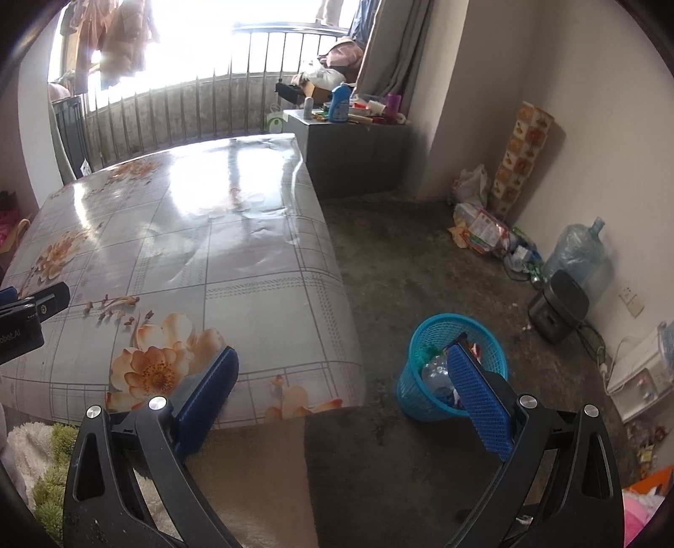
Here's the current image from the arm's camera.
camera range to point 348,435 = 22.4 inches.
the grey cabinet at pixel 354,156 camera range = 45.6 inches.
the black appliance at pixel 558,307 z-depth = 29.2 inches.
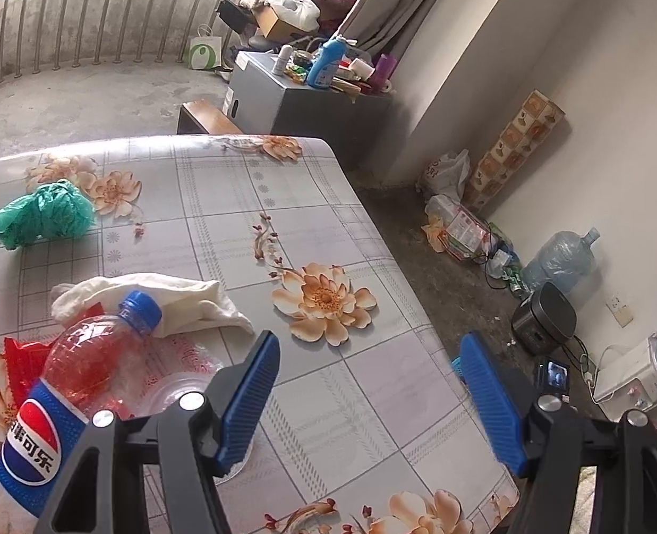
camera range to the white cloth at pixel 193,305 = 10.1 inches.
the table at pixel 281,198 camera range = 16.5 inches.
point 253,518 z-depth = 7.2 inches.
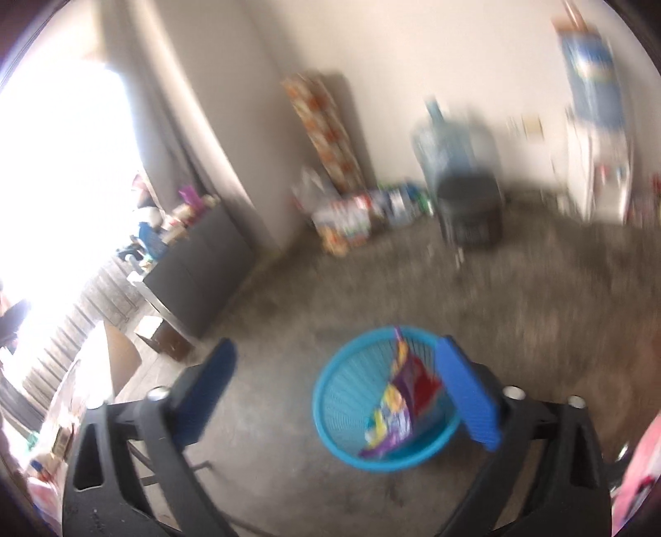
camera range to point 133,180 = 47.3 inches.
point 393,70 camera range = 36.2 inches.
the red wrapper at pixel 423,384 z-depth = 13.9 inches.
